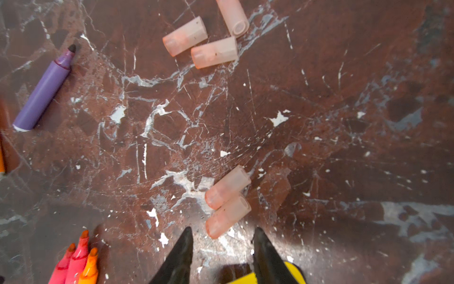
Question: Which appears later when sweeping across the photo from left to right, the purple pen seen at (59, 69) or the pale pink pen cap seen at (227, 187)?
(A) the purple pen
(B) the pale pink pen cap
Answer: B

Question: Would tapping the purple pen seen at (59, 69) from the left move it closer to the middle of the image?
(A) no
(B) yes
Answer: B

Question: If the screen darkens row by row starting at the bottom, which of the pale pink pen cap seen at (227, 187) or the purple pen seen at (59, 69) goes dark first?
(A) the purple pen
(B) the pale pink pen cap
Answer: B

